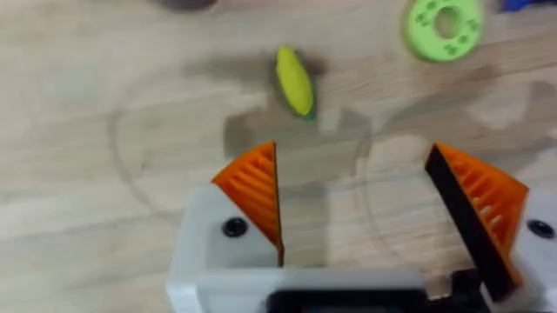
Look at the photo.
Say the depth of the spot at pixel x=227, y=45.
approx. 0.354 m
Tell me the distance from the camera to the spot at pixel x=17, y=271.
approx. 0.361 m
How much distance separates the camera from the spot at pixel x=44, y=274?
approx. 0.364 m
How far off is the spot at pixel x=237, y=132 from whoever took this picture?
approx. 0.365 m
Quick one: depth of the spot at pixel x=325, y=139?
approx. 0.374 m
